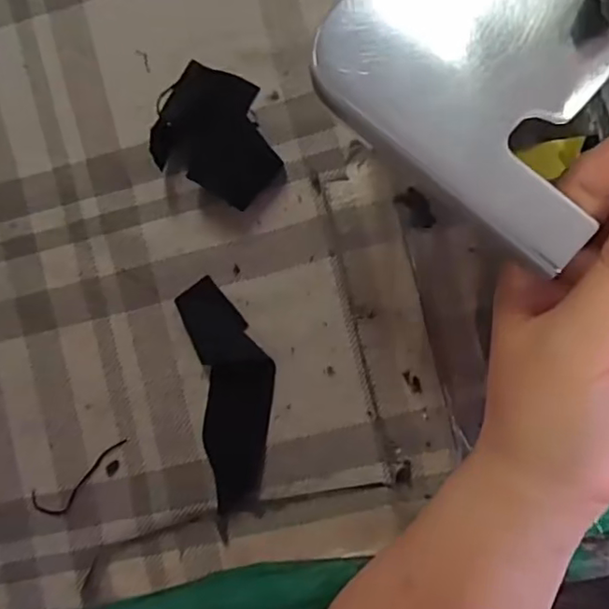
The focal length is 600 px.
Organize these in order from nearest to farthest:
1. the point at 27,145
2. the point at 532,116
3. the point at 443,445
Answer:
the point at 532,116 → the point at 443,445 → the point at 27,145

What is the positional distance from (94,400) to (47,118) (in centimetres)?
14.9

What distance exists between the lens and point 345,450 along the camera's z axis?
28.9 centimetres

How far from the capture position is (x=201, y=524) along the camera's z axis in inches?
11.65

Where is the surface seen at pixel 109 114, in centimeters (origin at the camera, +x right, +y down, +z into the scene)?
(-10.0, -9.8, 30.8)

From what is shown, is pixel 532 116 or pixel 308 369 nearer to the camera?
pixel 532 116

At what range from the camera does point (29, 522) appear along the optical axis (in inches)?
12.15

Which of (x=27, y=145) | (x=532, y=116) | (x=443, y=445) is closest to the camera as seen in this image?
(x=532, y=116)

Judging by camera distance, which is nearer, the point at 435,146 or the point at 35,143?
the point at 435,146

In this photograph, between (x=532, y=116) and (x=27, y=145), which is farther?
(x=27, y=145)

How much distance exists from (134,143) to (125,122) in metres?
0.012

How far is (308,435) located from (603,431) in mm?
139

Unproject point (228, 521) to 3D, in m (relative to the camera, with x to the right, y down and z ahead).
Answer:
(-0.037, 0.106, 0.292)

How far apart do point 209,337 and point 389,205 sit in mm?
109

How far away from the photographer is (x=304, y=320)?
0.958 ft

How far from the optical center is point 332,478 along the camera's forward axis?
0.289 meters

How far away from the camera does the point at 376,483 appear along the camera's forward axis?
285mm

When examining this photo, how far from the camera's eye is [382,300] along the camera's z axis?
0.938 ft

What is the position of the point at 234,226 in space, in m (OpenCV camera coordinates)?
(-0.034, -0.038, 0.295)

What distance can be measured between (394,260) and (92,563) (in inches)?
8.40

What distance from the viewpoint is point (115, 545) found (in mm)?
302

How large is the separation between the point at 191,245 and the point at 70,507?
14.7 centimetres

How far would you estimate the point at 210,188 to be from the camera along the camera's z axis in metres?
0.288
